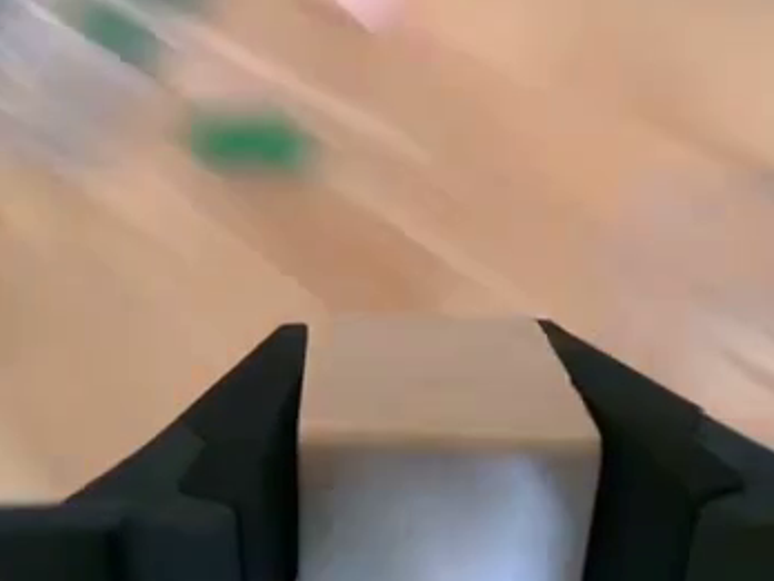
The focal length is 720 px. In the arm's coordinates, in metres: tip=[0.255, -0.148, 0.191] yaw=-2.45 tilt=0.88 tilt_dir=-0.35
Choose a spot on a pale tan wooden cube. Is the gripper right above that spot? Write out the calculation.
Pale tan wooden cube: pixel (428, 397)
Where the gripper would land: (396, 362)
Gap right in the image: about 0.014 m
Gap up in the image: about -0.009 m
Image right, in the arm's axes = (cos(yaw), sin(yaw)) = (cos(-2.45), sin(-2.45)) = (-0.770, -0.638)
Image up, in the arm's axes = (-sin(yaw), cos(yaw)) = (0.638, -0.770)
Move = gap right * image right + gap up * image up = 0.014 * (-0.770, -0.638) + (-0.009) * (0.638, -0.770) = (-0.017, -0.002) m
Target = tip + move = (0.255, -0.148) + (-0.017, -0.002) = (0.238, -0.150) m
Distance to move = sqrt((-0.017)^2 + (-0.002)^2) = 0.017 m
Lined up (within 0.02 m)? 0.017 < 0.02, so yes
